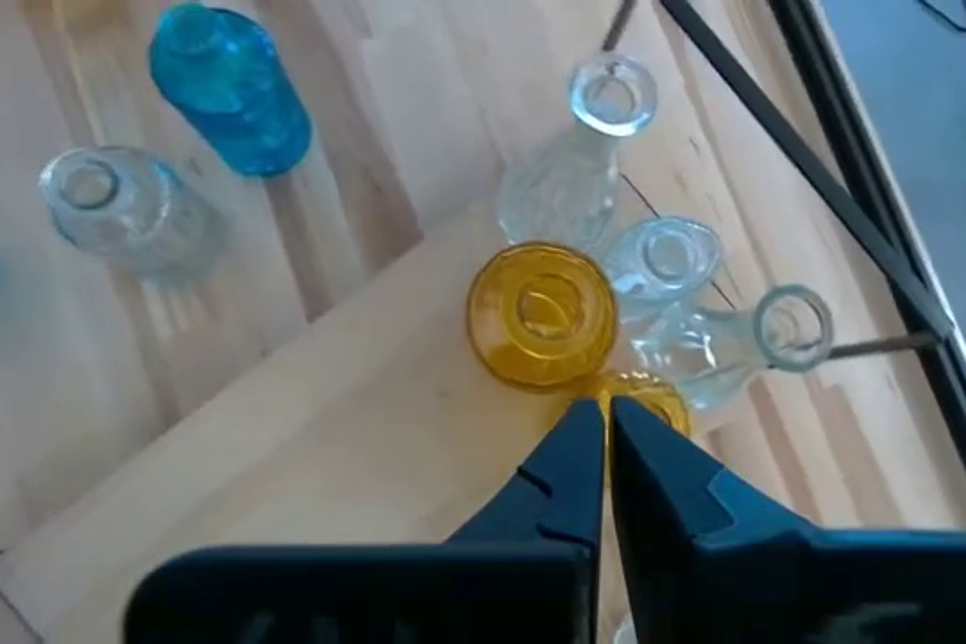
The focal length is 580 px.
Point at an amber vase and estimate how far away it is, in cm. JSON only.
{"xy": [542, 317], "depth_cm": 25.7}
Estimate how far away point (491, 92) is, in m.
0.415
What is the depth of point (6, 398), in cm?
33.8
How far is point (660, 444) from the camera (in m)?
0.082
